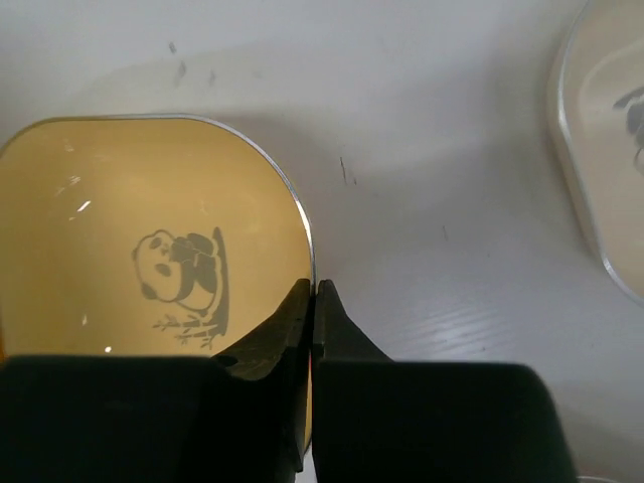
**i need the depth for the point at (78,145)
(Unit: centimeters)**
Its depth is about 16.9 cm.

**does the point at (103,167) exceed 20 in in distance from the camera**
no

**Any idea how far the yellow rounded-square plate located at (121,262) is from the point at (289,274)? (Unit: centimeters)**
It's about 7.8 cm.

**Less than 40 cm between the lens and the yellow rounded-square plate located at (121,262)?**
yes

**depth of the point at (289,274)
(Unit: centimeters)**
17.9 cm, roughly.

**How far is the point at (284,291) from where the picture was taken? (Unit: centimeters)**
Around 18.1 cm.

